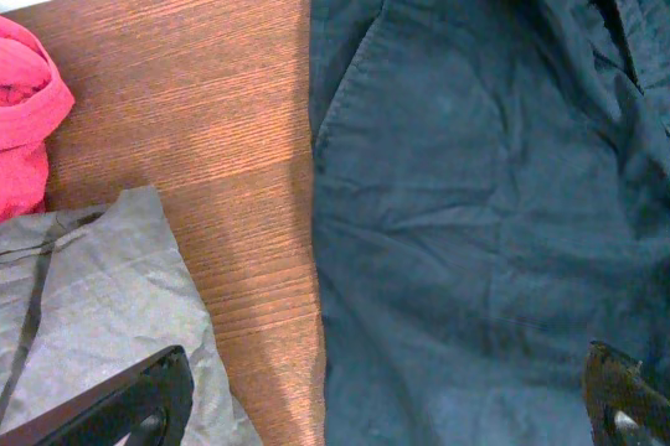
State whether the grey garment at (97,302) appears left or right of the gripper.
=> Left
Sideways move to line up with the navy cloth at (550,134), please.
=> 10.9 centimetres to the right
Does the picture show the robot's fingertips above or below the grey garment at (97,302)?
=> Below
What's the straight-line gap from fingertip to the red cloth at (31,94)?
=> 29.3 centimetres
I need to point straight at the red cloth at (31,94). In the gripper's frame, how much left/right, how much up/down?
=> 22.2 centimetres to the left and 3.5 centimetres up
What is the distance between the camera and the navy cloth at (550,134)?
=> 27.0 centimetres
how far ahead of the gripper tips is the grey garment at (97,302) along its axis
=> 10.5 centimetres
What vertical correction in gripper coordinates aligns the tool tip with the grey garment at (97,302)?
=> 6.2 centimetres down
